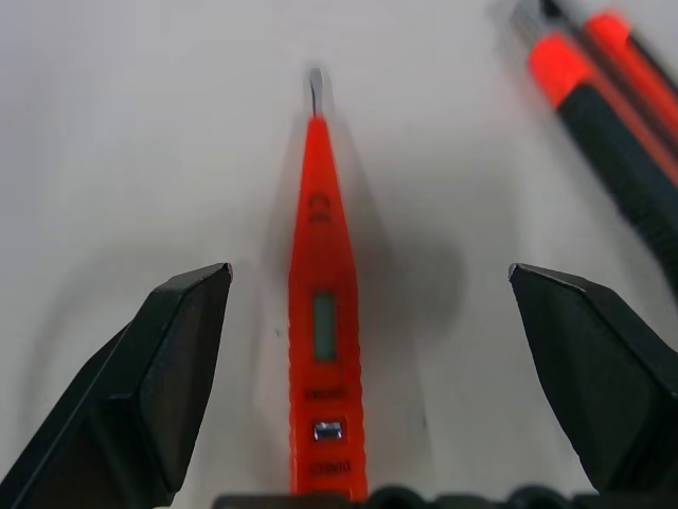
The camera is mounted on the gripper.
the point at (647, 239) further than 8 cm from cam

yes

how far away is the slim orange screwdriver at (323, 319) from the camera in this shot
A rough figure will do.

10 cm

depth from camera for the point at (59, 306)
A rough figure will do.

11 cm

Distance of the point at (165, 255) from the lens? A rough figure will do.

11 cm

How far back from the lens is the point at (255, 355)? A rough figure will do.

10 cm

